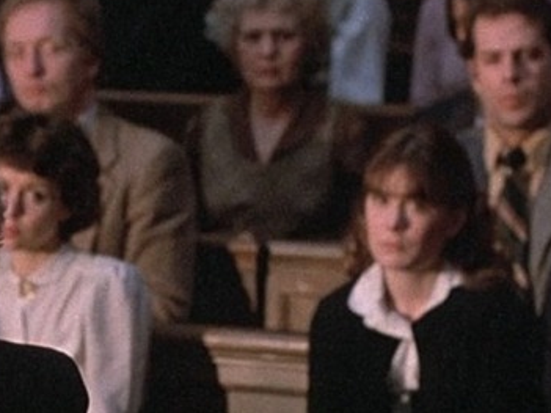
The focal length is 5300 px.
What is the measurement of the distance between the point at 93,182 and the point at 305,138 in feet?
8.49

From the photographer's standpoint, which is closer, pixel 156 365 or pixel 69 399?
pixel 69 399

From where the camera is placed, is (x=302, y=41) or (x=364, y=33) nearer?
(x=302, y=41)

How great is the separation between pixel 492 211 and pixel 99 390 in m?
1.21

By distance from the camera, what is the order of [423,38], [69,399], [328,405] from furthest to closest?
[423,38] > [328,405] > [69,399]

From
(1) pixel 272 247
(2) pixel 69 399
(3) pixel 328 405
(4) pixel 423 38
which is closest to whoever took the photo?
(2) pixel 69 399

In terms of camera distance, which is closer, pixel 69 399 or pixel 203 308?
pixel 69 399

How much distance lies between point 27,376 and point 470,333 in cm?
345

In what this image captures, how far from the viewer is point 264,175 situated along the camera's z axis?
13126mm

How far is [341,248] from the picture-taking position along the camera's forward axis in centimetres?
1203

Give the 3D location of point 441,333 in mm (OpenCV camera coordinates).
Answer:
(316, 241, 10060)

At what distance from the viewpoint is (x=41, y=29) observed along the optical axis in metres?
12.4

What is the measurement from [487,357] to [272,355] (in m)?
0.92

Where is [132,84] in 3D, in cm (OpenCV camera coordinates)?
(-45, -38, 1652)

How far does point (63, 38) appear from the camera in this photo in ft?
40.7

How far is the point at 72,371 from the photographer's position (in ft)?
22.1

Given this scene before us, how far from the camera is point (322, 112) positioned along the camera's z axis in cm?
1320

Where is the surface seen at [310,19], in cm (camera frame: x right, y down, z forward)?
(9, -47, 1321)

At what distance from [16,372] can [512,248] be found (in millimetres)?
5028

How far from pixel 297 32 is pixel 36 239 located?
2719mm

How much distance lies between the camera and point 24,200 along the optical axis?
10478 mm

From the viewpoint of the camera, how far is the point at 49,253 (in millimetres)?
10642

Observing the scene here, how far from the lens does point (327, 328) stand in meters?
10.3
